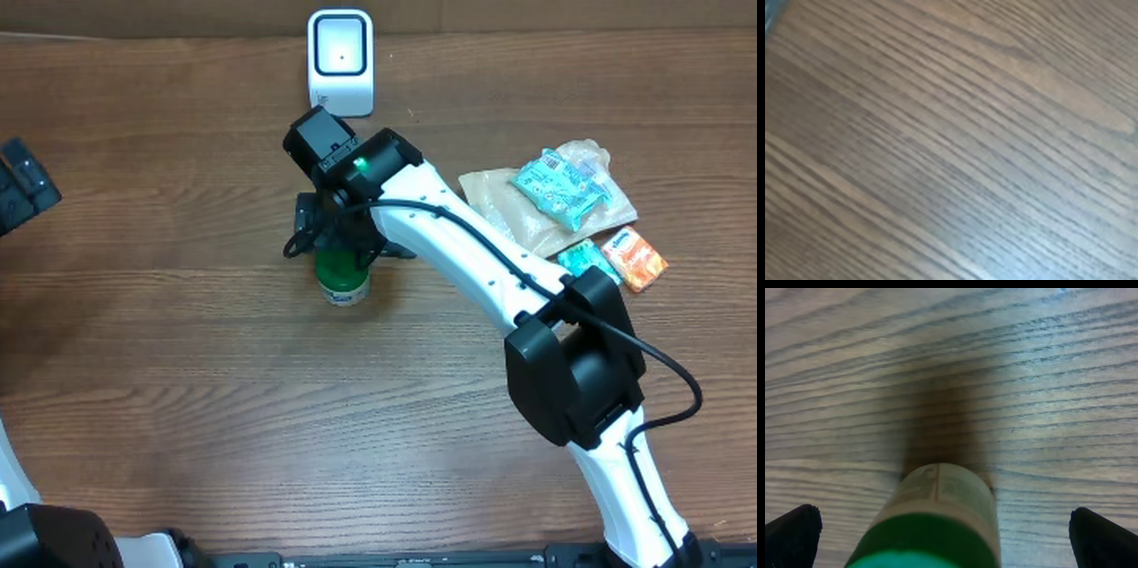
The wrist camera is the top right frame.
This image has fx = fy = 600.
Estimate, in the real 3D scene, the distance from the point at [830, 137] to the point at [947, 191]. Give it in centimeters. 7.3
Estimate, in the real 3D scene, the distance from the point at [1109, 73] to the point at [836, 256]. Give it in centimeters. 19.4
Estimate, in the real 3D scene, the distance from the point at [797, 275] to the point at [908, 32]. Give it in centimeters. 15.3
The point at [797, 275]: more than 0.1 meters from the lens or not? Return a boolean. true
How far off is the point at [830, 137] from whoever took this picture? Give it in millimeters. 342
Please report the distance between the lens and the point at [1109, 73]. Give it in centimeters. 36.8
